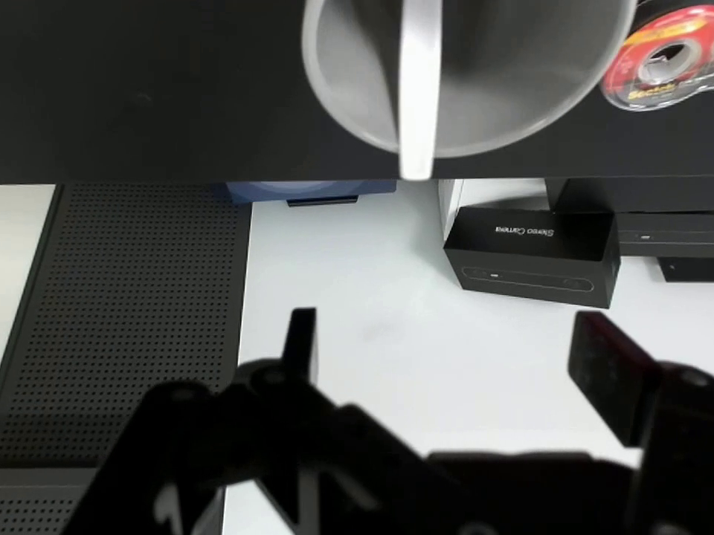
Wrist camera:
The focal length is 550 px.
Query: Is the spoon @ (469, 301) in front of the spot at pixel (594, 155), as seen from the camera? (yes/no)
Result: I can't find the spoon in this picture.
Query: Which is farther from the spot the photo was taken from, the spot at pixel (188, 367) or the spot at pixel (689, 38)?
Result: That would be the spot at pixel (188, 367).
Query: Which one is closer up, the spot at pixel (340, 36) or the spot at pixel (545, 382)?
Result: It looks like the spot at pixel (340, 36) is nearer.
